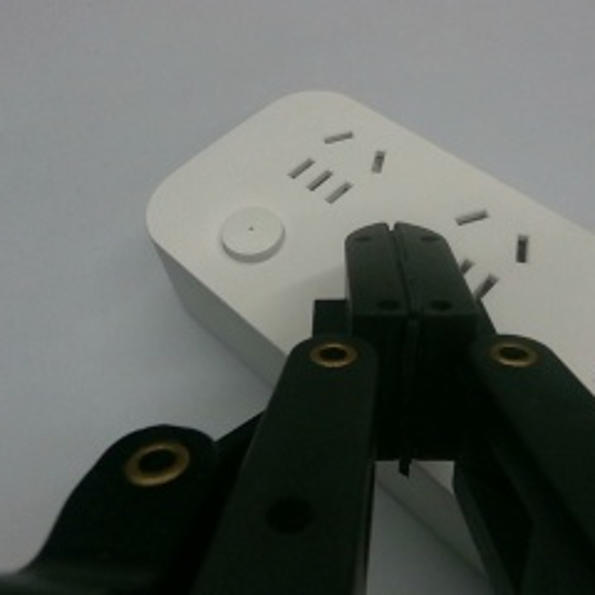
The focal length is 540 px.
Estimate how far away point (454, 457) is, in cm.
8.5
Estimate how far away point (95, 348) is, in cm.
14.3
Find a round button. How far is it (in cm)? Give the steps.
Position in the image: (254, 229)
Endpoints: (221, 234), (283, 234)
Span in the image = 283 − 221 = 62 px
True span ≈ 1.4 cm
Distance from the camera = focal length × true span / span in the image = 540 × 1.4 / 62 = 12.2 cm
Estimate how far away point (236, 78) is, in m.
0.203
